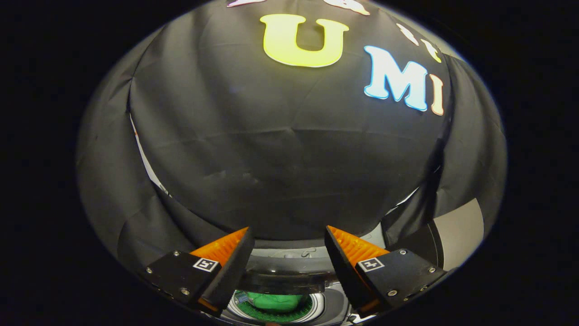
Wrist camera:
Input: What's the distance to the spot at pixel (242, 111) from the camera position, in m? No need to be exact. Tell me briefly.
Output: About 0.44 m.
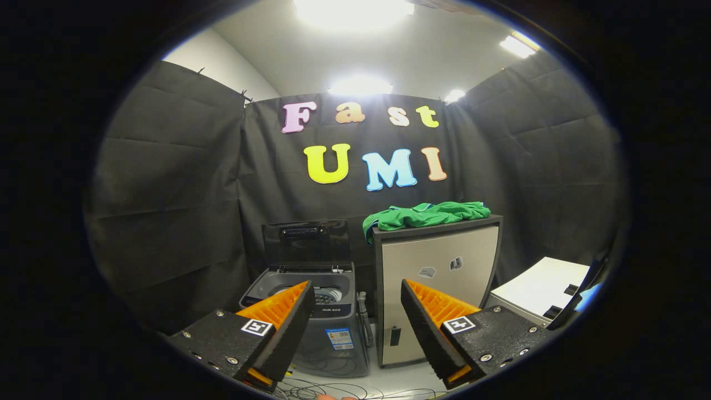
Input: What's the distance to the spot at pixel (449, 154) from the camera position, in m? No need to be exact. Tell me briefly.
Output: About 1.30 m.
